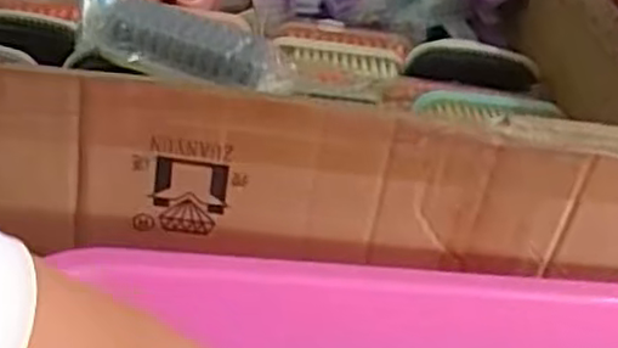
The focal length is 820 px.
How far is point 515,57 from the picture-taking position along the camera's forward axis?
705mm

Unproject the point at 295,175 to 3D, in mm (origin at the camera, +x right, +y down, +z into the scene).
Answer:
(-8, 1, 461)

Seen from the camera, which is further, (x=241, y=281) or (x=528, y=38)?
(x=528, y=38)

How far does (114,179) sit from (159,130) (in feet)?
0.137

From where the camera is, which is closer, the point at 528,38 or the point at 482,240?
the point at 482,240

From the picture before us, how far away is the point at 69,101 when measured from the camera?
1.410 feet

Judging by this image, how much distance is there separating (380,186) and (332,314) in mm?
78

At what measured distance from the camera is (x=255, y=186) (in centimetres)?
46.3

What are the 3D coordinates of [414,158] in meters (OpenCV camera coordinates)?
(0.057, -0.008, 0.454)

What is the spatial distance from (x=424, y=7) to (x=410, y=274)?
36.5 cm

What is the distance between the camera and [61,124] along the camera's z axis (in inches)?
17.21

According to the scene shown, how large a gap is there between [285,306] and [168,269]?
65mm

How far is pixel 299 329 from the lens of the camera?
438mm

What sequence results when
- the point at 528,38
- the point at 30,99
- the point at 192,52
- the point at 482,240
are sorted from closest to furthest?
1. the point at 30,99
2. the point at 482,240
3. the point at 192,52
4. the point at 528,38

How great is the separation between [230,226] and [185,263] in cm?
5.4

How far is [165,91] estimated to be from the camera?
16.95 inches

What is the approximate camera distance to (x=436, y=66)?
0.707 metres

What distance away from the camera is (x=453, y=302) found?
0.450 m

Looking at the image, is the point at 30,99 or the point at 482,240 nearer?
the point at 30,99

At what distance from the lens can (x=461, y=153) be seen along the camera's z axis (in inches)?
17.74

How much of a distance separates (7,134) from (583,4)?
1.442 ft

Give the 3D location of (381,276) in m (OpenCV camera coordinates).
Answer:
(0.038, 0.055, 0.446)

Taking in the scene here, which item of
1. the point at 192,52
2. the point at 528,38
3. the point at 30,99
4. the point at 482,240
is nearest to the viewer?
the point at 30,99
